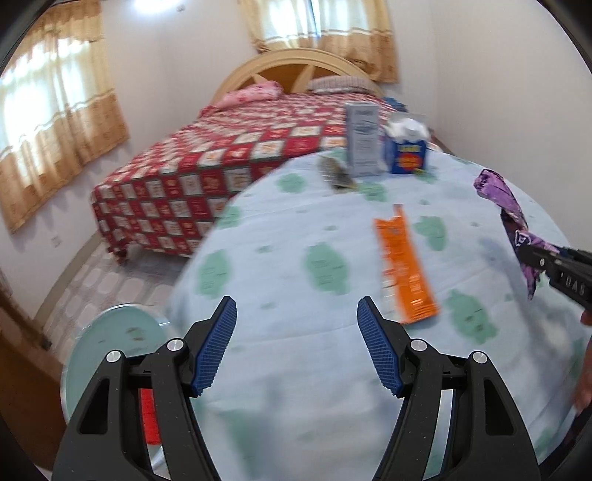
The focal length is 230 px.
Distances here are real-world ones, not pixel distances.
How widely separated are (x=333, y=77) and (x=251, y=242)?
216.1 centimetres

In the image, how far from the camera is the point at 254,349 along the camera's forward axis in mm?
165

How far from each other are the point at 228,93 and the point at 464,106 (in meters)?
2.439

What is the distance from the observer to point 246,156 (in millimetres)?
603

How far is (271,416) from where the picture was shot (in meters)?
0.118

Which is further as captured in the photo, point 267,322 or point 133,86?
point 133,86

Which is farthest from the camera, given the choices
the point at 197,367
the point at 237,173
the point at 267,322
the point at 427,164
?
the point at 237,173

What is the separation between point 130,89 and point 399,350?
9.413 ft

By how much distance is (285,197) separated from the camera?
1.118 feet

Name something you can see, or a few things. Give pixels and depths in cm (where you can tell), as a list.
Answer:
- small dark wrapper [337, 174]: 36.5 cm
- round pale-green lid [111, 344]
- grey carton [363, 139]: 33.5 cm
- blue carton [407, 148]: 33.8 cm
- orange wrapper [405, 266]: 20.4 cm
- red checked cover [207, 167]: 64.3 cm

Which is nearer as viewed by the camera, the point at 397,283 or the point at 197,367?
the point at 197,367

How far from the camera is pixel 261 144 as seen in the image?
2.031 feet

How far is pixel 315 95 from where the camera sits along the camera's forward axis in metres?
1.756

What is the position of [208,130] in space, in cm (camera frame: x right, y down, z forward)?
(-49.1, -62.9, 109.2)

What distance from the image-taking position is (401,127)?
32.3 centimetres

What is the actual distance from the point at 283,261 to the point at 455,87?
90.28 inches

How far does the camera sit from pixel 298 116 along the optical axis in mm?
921

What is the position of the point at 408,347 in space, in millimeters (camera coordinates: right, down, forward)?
(40, 37, 68)
